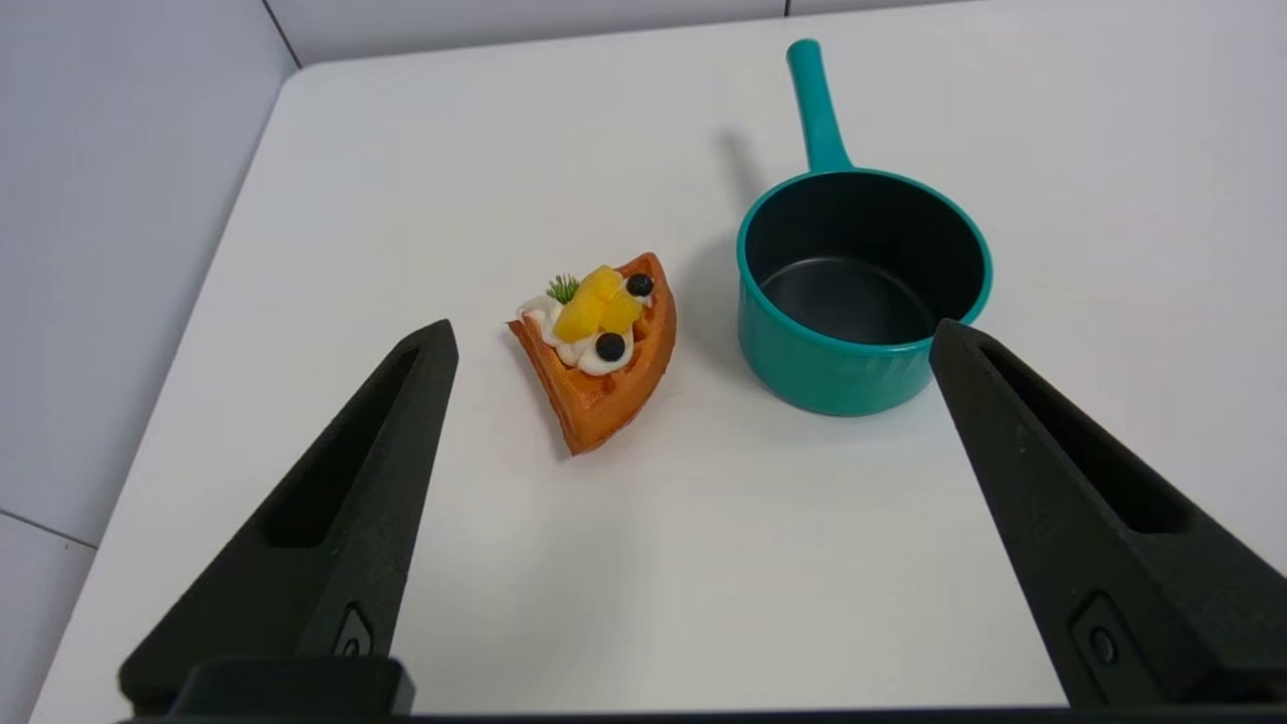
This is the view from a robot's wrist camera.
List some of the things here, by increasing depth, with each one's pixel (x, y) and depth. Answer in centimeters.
waffle slice: [589, 409], 29.2 cm
teal pot: [849, 274], 36.2 cm

